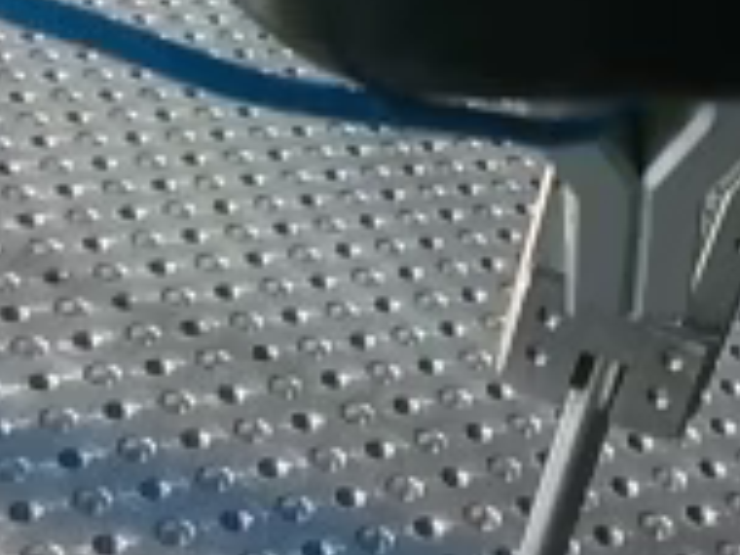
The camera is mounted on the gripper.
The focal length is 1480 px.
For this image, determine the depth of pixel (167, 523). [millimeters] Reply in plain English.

The depth of pixel (167, 523) is 343 mm.

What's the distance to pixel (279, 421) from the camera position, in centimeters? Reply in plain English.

The estimated depth of pixel (279, 421) from the camera is 37.6 cm.

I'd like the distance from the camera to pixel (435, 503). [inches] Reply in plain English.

Measured from the camera, pixel (435, 503) is 14.2 in away.

